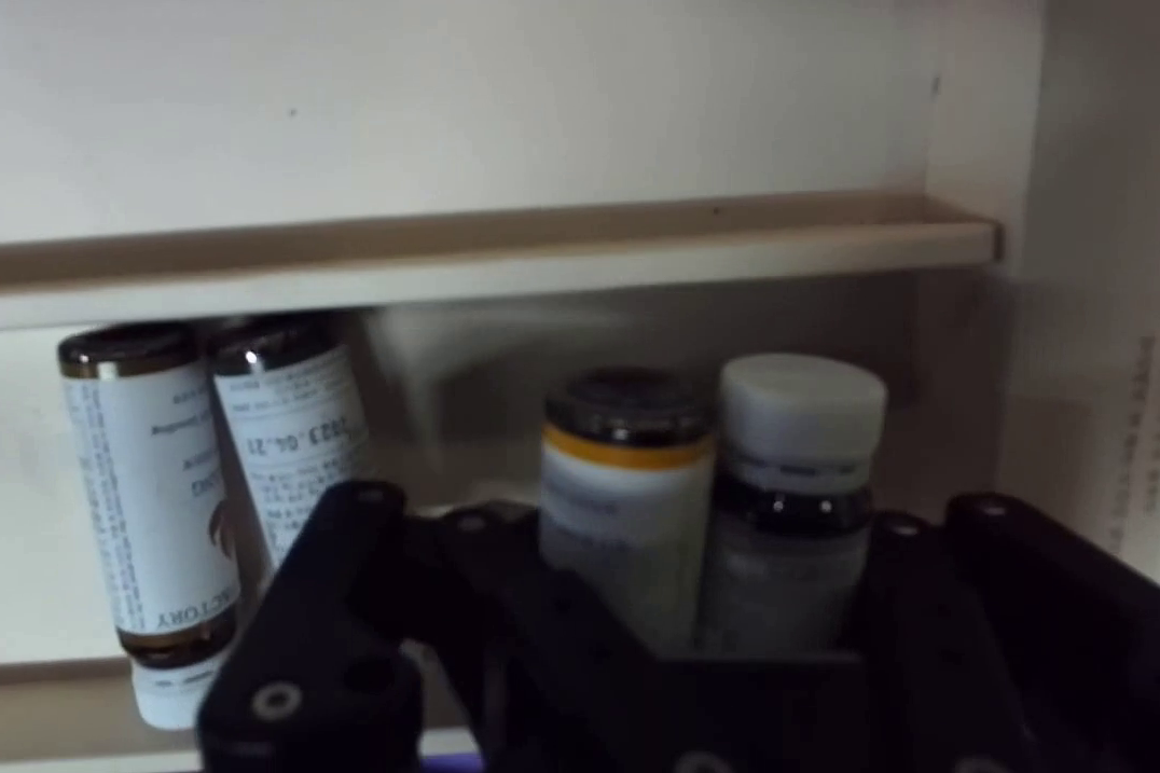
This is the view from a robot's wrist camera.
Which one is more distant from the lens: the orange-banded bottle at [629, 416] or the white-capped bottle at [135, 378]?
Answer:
The white-capped bottle.
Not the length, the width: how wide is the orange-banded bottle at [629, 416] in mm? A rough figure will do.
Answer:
About 25 mm.
